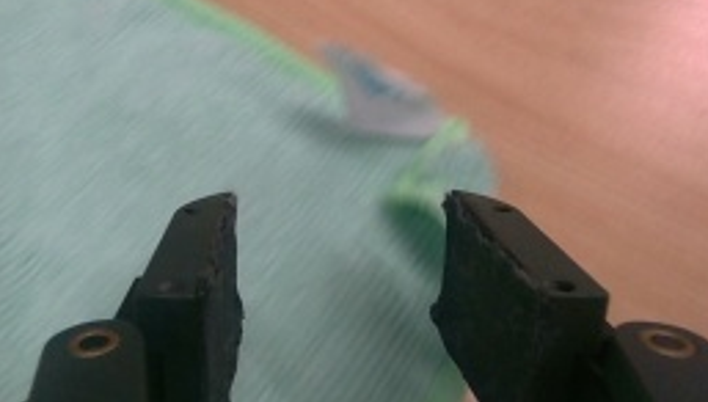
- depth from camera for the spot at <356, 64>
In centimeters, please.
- 16.6 cm
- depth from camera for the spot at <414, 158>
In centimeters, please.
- 15.0 cm
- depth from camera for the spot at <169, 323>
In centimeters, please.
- 6.9 cm
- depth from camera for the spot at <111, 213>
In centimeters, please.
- 13.4 cm
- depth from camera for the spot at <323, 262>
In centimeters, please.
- 13.1 cm
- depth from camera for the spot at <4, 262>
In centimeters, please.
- 12.4 cm
